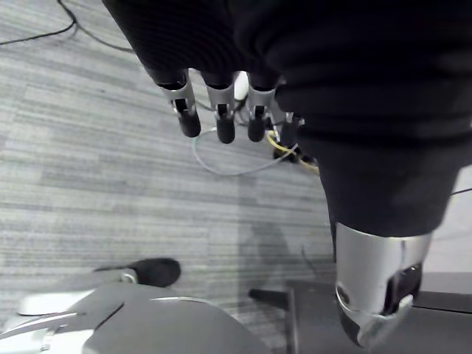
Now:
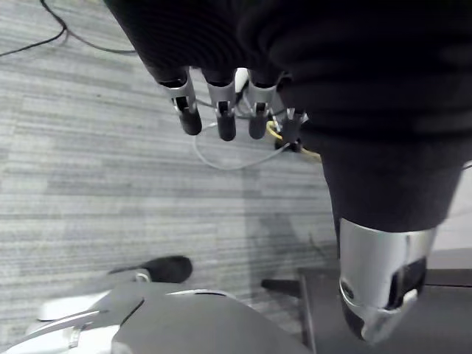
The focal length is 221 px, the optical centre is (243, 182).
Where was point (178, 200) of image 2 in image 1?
[172, 201]
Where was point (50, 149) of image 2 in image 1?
[48, 140]
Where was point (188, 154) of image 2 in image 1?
[187, 156]
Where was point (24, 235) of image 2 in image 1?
[13, 225]
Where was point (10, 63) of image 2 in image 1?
[16, 51]
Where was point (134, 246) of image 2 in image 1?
[124, 245]
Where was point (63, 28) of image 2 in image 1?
[73, 22]
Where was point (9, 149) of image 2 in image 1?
[7, 136]
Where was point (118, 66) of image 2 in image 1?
[125, 63]
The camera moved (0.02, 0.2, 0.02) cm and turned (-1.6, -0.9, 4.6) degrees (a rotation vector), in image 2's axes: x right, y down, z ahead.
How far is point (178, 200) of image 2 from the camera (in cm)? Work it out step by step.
Match in image 1: (172, 201)
Lens distortion: small
Without the rotation = (172, 201) rotated by (1.6, 0.9, -4.6) degrees = (177, 200)
Shift in x = 177 − 178 = -1 px, too small to triangulate
Estimated depth ≈ 61.0 cm
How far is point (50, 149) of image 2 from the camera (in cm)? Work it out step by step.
Match in image 1: (48, 140)
Lens distortion: small
Without the rotation = (48, 140) rotated by (1.6, 0.9, -4.6) degrees = (50, 150)
Shift in y = 150 − 149 = 1 px, too small to triangulate
Estimated depth ≈ 52.7 cm
